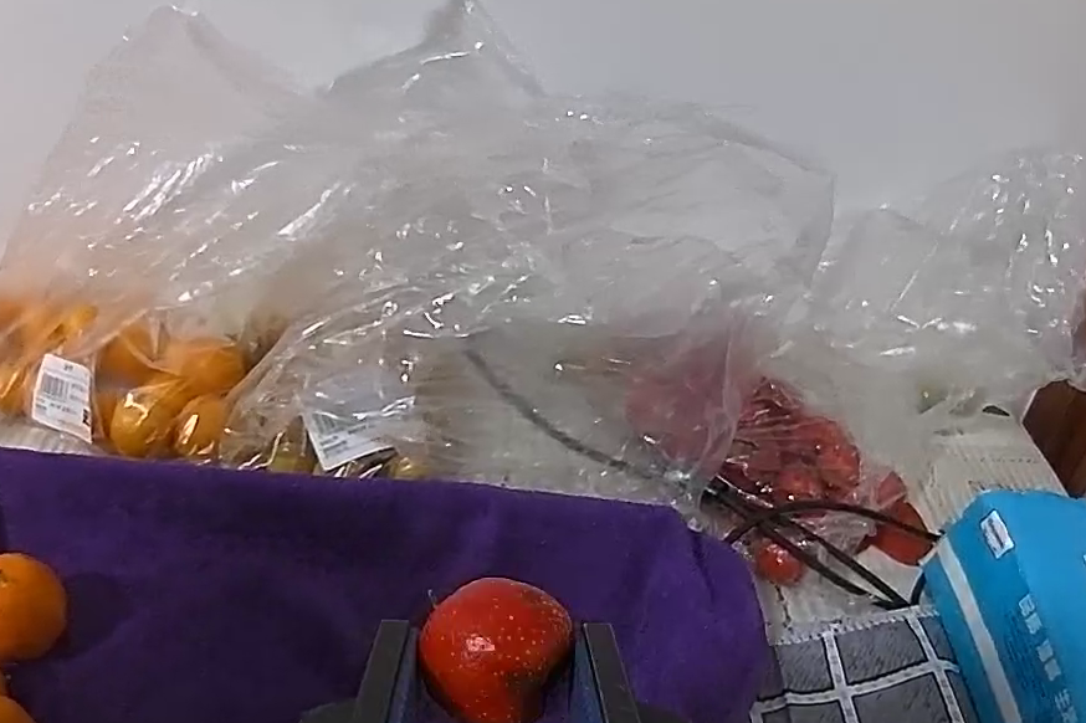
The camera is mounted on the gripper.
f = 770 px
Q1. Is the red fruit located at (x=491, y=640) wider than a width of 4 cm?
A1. no

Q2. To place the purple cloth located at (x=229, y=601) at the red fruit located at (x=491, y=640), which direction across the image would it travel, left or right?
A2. right

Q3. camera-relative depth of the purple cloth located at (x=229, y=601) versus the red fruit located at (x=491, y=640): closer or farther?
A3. farther

